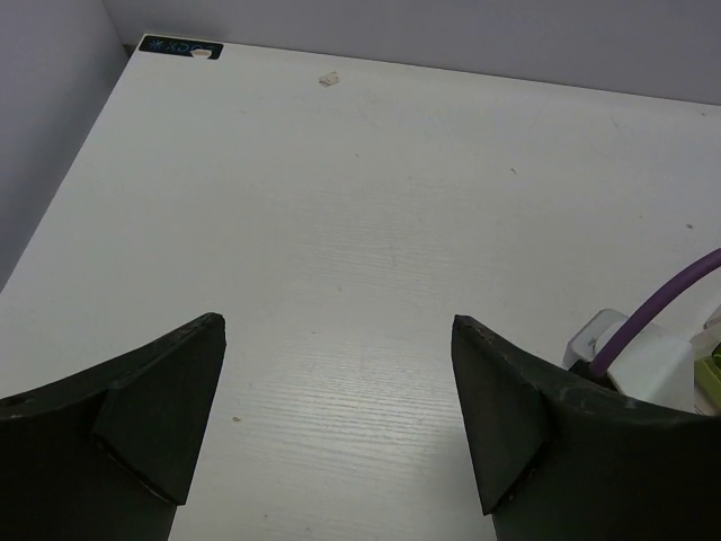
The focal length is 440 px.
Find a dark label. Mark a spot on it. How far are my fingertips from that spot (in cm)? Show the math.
Where the fingertips would meet: pixel (336, 324), depth ≈ 14.9 cm
Dark label: pixel (180, 47), depth ≈ 60.6 cm
Forward = object depth − fingertip depth = 60.6 − 14.9 = 45.7 cm
Right of the fingertips ≈ -23.2 cm
Down from the fingertips ≈ -33.1 cm
Total distance = √(forward² + right² + down²) = √(45.7² + (-23.2)² + (-33.1)²) = 61.0 cm
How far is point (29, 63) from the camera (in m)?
0.48
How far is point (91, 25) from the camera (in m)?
0.57
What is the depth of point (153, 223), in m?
0.47
